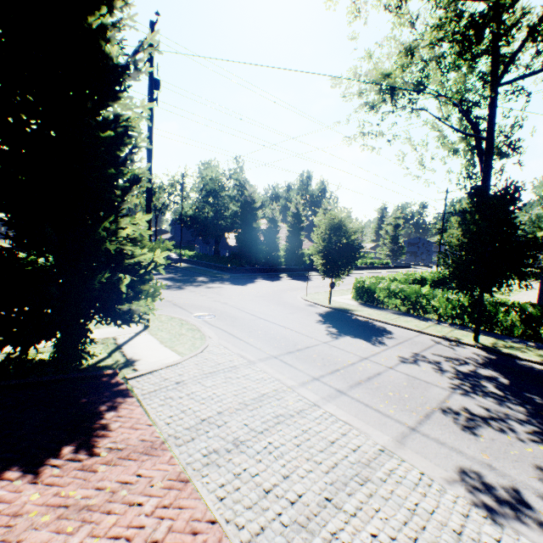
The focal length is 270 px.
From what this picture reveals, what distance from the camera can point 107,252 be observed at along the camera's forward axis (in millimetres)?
7371

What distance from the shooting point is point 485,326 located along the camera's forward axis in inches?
600

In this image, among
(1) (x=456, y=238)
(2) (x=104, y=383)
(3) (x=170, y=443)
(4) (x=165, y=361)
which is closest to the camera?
(3) (x=170, y=443)

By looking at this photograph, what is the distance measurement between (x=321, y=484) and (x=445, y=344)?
10.0 metres

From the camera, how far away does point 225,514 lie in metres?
3.86

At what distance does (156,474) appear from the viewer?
14.3 feet

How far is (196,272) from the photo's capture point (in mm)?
31297

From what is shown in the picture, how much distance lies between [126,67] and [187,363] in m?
8.59

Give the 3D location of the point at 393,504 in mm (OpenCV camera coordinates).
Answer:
(1841, 3522, 4105)

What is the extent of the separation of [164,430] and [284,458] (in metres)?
2.47

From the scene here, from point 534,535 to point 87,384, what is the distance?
28.8 feet

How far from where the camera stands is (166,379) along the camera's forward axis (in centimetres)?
736

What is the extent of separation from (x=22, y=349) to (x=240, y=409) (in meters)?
5.60

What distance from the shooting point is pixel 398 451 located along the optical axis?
5.25 m

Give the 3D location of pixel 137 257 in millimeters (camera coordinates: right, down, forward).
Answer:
(-3692, -384, 7453)

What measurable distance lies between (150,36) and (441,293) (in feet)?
56.4

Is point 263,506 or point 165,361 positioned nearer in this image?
point 263,506

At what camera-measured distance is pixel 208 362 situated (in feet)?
27.9

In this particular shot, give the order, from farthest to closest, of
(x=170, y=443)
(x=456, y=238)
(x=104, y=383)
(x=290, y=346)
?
1. (x=456, y=238)
2. (x=290, y=346)
3. (x=104, y=383)
4. (x=170, y=443)

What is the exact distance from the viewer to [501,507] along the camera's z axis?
4215mm

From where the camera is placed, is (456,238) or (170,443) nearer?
(170,443)

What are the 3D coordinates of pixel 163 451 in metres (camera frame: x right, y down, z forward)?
(-1.95, 3.26, 4.91)

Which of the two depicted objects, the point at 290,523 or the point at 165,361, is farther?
the point at 165,361
